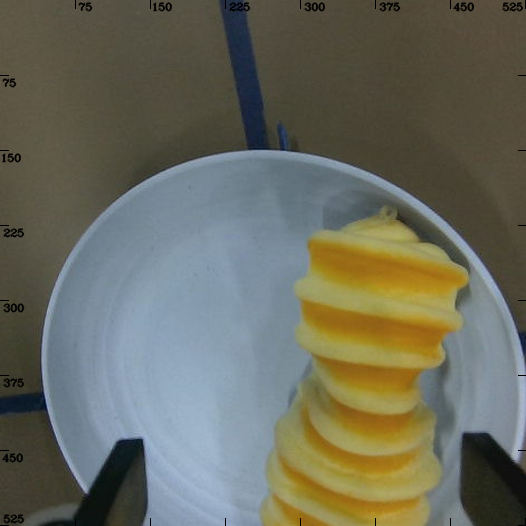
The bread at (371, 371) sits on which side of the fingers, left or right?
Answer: right
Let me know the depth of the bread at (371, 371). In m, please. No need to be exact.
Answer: 0.18 m
